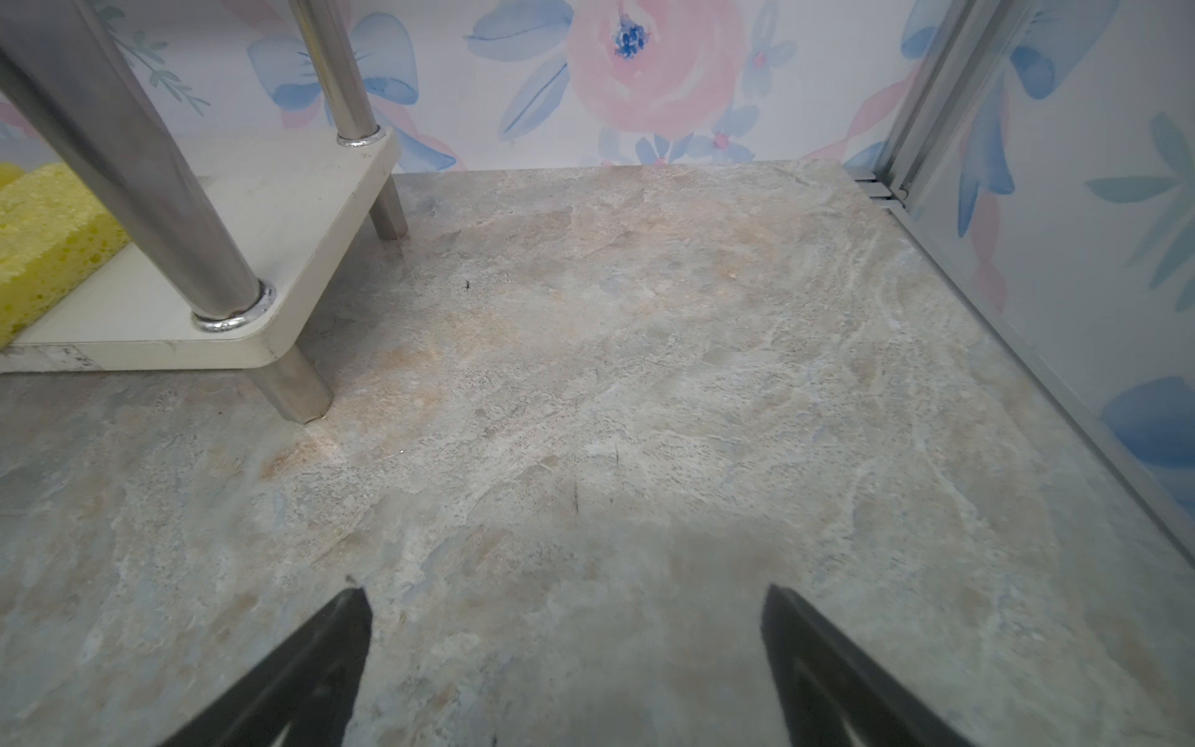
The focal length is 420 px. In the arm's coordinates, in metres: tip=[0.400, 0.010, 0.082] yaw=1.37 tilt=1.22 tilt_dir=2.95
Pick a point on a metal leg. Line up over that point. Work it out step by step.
Metal leg: pixel (292, 385)
Where the gripper would land: (568, 676)
Gap right in the image ≈ -0.129 m
Gap up in the image ≈ 0.108 m
Image right, in the arm's axes = (cos(yaw), sin(yaw)) = (cos(1.37), sin(1.37)) = (0.199, 0.980)
Image up, in the arm's axes = (-sin(yaw), cos(yaw)) = (-0.980, 0.199)
Move = gap right × image right + gap up × image up = -0.129 × (0.199, 0.980) + 0.108 × (-0.980, 0.199) = (-0.132, -0.105) m
New position = tip + move = (0.400, 0.010) + (-0.132, -0.105) = (0.268, -0.095) m
Length of the move = √((-0.132)² + (-0.105)²) = 0.169 m
Lined up already (within 0.02 m)? 0.169 ≥ 0.02, so no
